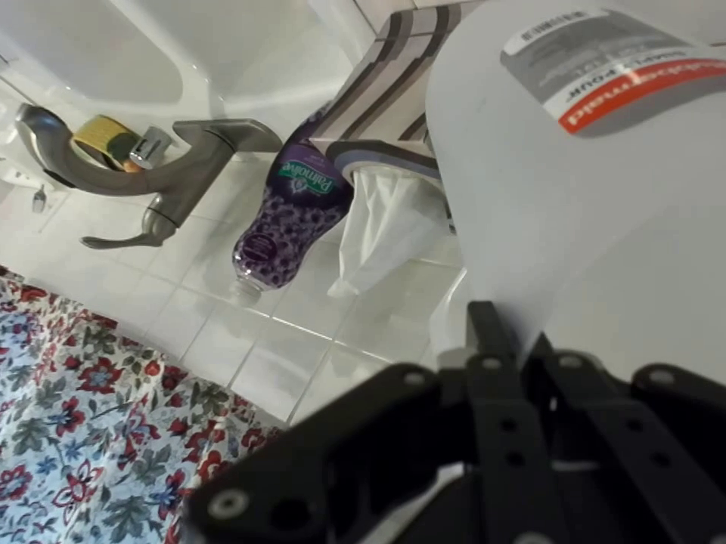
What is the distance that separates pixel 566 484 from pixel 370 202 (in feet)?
1.09

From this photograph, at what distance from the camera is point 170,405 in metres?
0.54

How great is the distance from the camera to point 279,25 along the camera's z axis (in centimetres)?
62.8

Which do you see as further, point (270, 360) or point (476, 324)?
point (270, 360)

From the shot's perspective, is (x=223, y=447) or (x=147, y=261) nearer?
(x=223, y=447)

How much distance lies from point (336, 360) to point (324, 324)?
0.05m

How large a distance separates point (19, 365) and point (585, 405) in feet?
3.16

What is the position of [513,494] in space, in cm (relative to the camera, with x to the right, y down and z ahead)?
(2.1, 3.2, 7.7)

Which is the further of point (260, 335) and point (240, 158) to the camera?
point (240, 158)

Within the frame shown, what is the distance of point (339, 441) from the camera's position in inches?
3.92

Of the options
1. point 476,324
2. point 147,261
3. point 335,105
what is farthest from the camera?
point 147,261

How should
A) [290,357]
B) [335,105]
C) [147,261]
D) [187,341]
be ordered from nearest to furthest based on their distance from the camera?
[335,105] < [290,357] < [187,341] < [147,261]

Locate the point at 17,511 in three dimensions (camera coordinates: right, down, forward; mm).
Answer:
(-383, 267, 647)

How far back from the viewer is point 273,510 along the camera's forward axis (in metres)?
0.09

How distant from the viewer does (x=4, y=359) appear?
0.89m

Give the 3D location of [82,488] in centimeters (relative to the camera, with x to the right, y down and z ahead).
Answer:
(-31.4, 24.5, 65.0)

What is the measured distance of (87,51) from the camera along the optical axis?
0.89 m

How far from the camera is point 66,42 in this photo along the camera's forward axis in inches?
34.61

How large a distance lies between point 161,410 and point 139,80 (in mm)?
561

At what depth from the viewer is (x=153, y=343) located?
822 millimetres

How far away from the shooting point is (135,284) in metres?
0.94

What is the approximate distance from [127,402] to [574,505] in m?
0.68

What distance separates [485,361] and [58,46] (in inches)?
38.02
